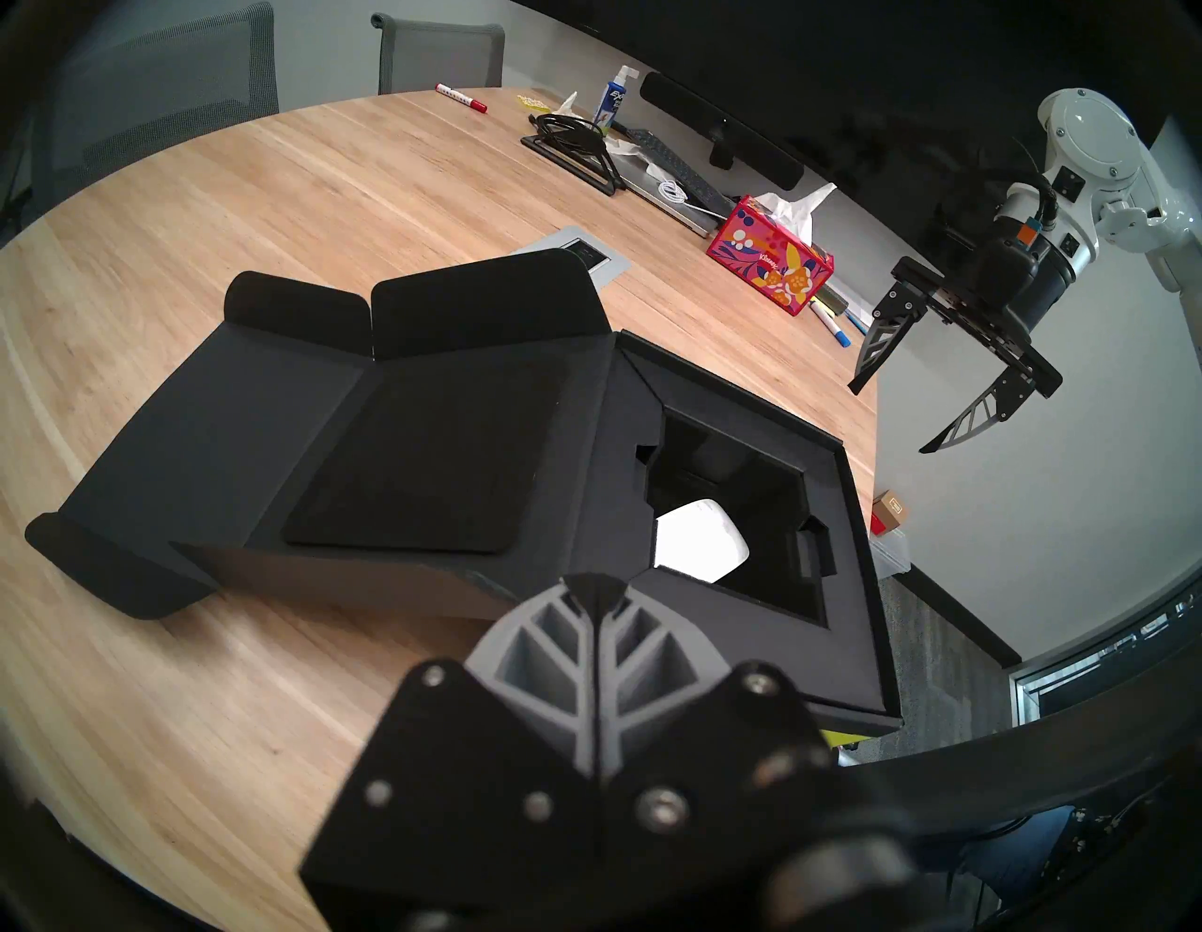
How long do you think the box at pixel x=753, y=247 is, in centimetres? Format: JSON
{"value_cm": 22.2}
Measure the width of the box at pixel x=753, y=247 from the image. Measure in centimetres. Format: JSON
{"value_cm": 11.9}
